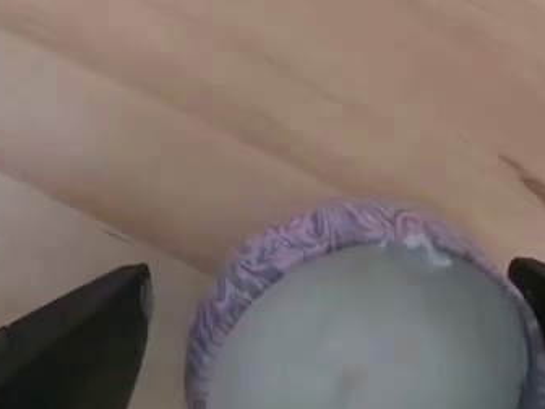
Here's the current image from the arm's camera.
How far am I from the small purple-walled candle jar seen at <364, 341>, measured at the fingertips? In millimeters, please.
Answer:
about 17 mm
